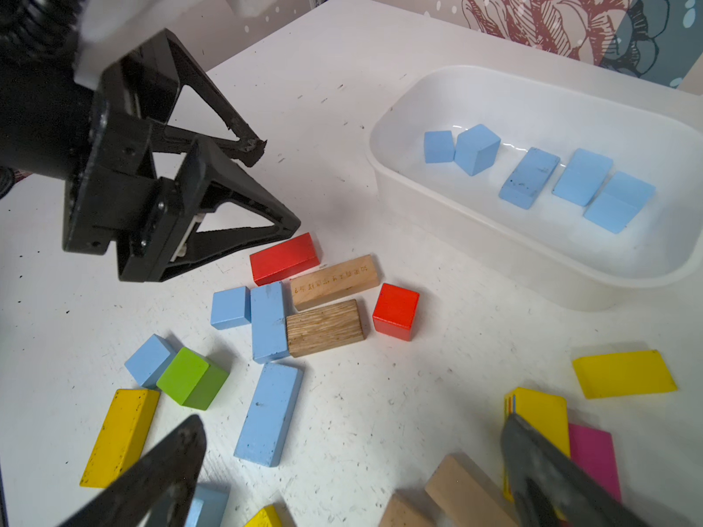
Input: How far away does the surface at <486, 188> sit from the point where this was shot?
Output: 29.8 centimetres
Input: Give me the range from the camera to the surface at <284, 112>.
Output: 41.5 centimetres
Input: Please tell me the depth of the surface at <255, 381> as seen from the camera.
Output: 23.9 centimetres
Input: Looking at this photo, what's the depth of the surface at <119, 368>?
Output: 26.1 centimetres
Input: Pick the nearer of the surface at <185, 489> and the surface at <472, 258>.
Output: The surface at <185, 489>
